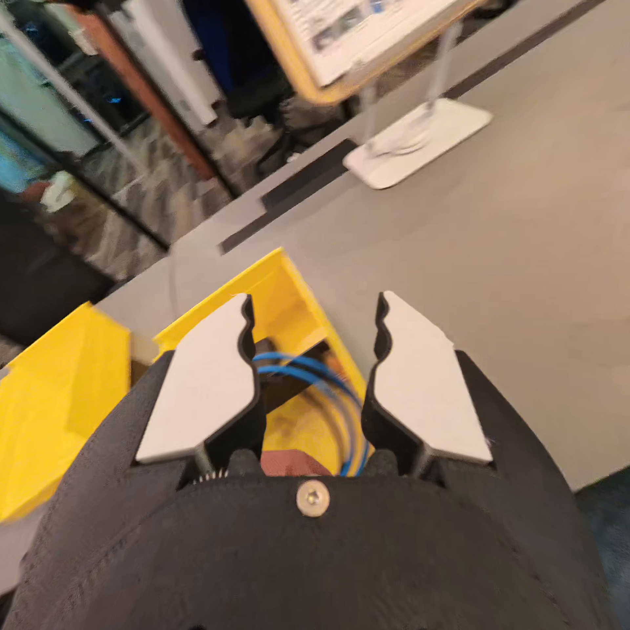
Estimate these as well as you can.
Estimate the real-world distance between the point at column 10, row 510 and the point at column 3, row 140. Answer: Somewhere around 640.6 cm.
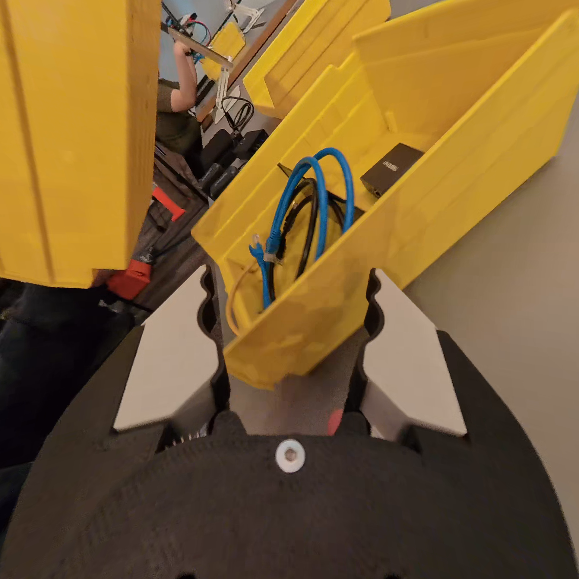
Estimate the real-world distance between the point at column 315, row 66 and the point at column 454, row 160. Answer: Somewhere around 50.8 cm.
